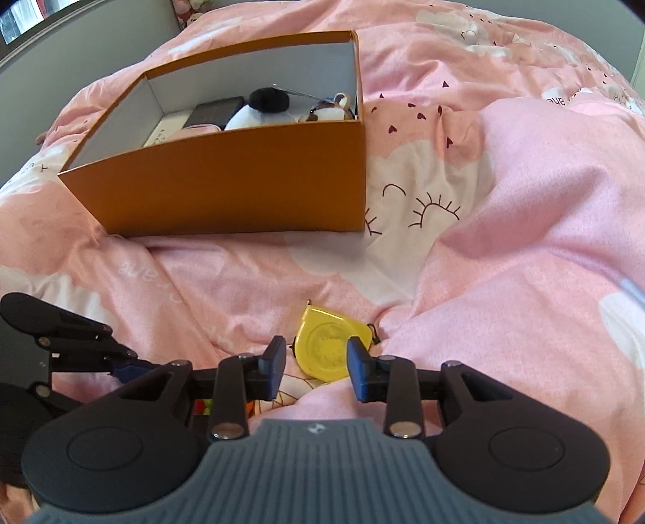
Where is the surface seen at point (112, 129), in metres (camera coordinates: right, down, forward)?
(-0.254, -0.175, 0.280)

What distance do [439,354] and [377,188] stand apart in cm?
17.8

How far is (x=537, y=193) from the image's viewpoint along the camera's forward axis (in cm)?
16.1

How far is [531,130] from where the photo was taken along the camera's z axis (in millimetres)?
174

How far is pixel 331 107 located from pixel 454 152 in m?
0.130

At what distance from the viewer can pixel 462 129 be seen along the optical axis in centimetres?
26.6

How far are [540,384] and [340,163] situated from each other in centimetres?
18.6

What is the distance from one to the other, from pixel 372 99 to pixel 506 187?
0.916 feet

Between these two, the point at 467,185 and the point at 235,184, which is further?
the point at 467,185

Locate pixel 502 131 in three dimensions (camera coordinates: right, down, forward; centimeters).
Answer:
(16.3, -12.2, 20.7)

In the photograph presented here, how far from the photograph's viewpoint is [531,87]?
1.225ft

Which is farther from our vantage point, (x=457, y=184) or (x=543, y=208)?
(x=457, y=184)

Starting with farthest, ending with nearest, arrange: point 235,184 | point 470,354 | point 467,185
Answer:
point 467,185 → point 235,184 → point 470,354

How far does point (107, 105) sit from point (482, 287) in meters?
0.695

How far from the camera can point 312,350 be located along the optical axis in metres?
0.211

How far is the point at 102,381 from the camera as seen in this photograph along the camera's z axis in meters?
0.172

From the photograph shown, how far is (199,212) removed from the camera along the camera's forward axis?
0.261 meters

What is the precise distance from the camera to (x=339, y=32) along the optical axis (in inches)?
10.61

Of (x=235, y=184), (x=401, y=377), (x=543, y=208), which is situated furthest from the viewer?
(x=235, y=184)

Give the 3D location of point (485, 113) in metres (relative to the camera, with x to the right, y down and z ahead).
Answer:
(0.172, -0.161, 0.243)

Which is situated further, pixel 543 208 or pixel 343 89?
pixel 343 89

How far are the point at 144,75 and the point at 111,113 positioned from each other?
0.308 ft

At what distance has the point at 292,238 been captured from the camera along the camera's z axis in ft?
0.875
